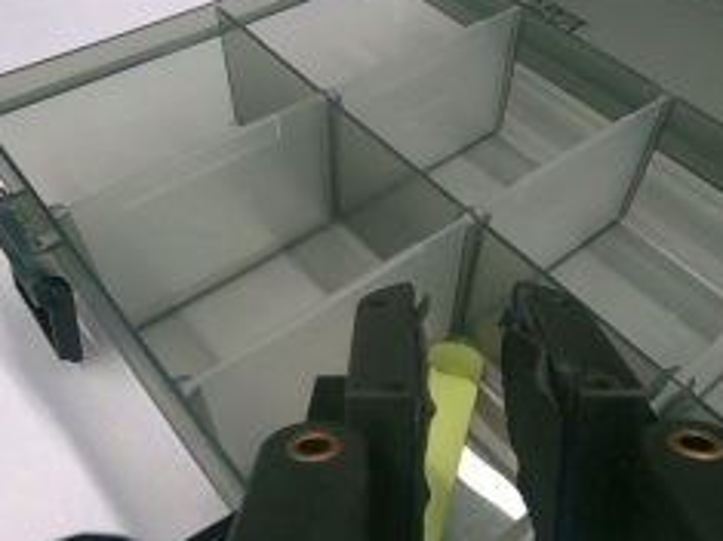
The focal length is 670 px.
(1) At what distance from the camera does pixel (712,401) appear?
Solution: 147 millimeters
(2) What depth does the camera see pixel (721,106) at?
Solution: 216 millimeters
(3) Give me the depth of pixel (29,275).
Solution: 138 millimeters
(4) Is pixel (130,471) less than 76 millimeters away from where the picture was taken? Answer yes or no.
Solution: no
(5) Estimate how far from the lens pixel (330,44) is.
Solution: 205 millimeters
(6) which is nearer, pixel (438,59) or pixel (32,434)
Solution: pixel (32,434)
